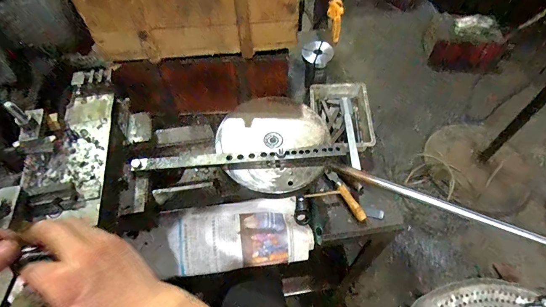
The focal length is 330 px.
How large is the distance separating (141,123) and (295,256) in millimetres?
365

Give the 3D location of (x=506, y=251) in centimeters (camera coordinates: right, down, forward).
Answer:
(88.3, 37.2, 124.0)

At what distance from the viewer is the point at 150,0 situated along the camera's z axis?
1.687 ft

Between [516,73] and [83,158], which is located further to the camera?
[516,73]

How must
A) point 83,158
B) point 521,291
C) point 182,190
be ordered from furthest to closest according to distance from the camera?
1. point 521,291
2. point 182,190
3. point 83,158

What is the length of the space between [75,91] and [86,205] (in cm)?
24.6

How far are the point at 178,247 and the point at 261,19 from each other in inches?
16.94

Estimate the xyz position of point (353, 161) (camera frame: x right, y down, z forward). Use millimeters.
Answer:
(153, 15, 626)

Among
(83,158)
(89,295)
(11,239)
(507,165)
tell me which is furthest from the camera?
(507,165)

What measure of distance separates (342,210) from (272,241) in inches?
5.91

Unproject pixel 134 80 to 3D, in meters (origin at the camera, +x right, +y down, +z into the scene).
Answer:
(-0.261, -0.137, 0.620)

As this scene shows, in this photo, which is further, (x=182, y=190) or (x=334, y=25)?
(x=334, y=25)

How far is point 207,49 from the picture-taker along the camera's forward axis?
0.627m

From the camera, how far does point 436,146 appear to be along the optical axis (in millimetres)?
1564

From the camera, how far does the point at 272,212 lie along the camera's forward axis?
1.973 feet

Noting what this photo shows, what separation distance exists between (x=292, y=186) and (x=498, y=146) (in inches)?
48.78

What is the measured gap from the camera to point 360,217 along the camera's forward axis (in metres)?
0.610

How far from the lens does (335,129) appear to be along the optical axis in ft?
2.303

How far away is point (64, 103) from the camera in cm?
56.5

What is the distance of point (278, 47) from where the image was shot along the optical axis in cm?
65.2

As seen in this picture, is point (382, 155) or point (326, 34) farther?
point (382, 155)

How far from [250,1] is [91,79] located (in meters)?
0.314

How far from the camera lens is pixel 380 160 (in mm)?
1411
